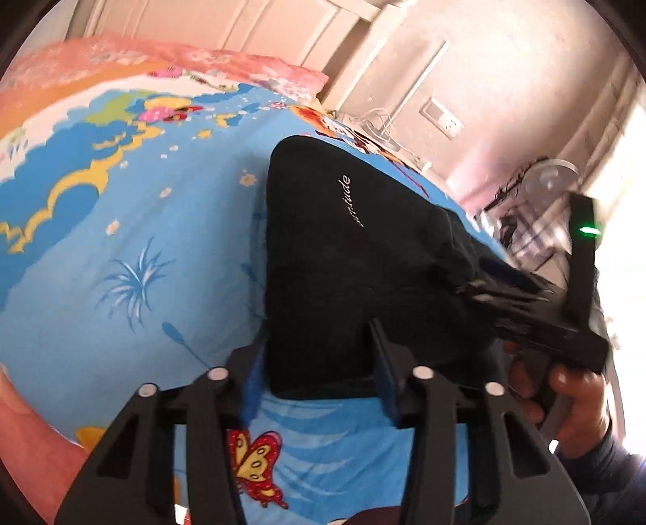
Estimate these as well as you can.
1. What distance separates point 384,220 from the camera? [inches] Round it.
8
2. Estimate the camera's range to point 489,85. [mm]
612
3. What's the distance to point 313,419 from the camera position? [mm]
114
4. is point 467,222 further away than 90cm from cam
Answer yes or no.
no
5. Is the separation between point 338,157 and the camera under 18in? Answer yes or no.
yes
